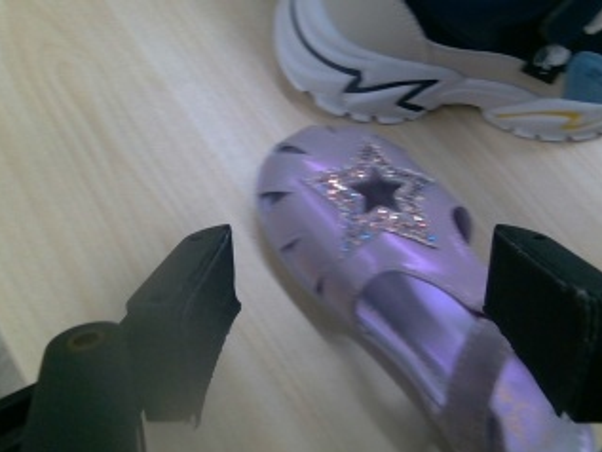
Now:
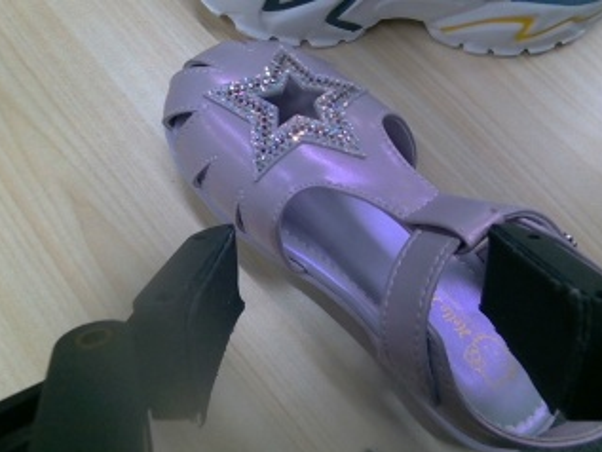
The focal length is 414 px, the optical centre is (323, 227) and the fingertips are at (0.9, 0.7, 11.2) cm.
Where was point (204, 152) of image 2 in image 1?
[295, 228]
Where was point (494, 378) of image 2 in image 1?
[533, 446]
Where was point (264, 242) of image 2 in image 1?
[340, 308]
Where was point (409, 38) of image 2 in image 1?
[464, 119]
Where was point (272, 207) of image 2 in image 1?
[353, 284]
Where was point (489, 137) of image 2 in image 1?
[531, 215]
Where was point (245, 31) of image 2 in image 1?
[324, 106]
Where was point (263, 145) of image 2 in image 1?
[349, 229]
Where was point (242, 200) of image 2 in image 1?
[326, 272]
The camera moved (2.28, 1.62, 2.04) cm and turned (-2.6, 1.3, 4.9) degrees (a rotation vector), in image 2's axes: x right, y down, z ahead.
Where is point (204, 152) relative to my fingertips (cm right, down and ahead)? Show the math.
In image 1: (295, 228)
Lens distortion: small
Corrected for the turn = (295, 228) rotated by (2.6, -1.3, -4.9) degrees = (285, 212)
Disparity in x = 285 − 204 = 81 px
Pixels from centre = 285 − 323 = -38 px
Depth = (focal length × move right − pixels from centre × move ahead) ÷ disparity = (414 × 2.28 − (-38) × 2.04) ÷ 81 = (943.92 − (-77.52)) ÷ 81 = 1021.44 ÷ 81 = 12.6 cm
Right of the camera = (x − centre x) × depth ÷ focal length = (204 − 323) × 12.6 ÷ 414 = -3.6 cm
Down from the camera = (y − centre y) × depth ÷ focal length = (152 − 227) × 12.6 ÷ 414 = -2.3 cm
Offset = (right, down, depth) − fingertips = (-3.6, -2.3, 12.6) − (0.9, 0.7, 11.2) = (-4.5, -3.0, 1.4) cm
Is that point where the fingertips would close? no
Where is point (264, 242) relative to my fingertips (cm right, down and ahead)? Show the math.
In image 1: (340, 308)
Lens distortion: small
Corrected for the turn = (340, 308) rotated by (2.6, -1.3, -4.9) degrees = (337, 287)
Disparity in x = 337 − 264 = 73 px
Pixels from centre = 337 − 323 = 14 px
Depth = (focal length × move right − pixels from centre × move ahead) ÷ disparity = (414 × 2.28 − 14 × 2.04) ÷ 73 = (943.92 − 28.56) ÷ 73 = 915.36 ÷ 73 = 12.5 cm
Right of the camera = (x − centre x) × depth ÷ focal length = (264 − 323) × 12.5 ÷ 414 = -1.8 cm
Down from the camera = (y − centre y) × depth ÷ focal length = (242 − 227) × 12.5 ÷ 414 = 0.5 cm
Offset = (right, down, depth) − fingertips = (-1.8, 0.5, 12.5) − (0.9, 0.7, 11.2) = (-2.7, -0.2, 1.3) cm
Is that point where the fingertips would close? maybe
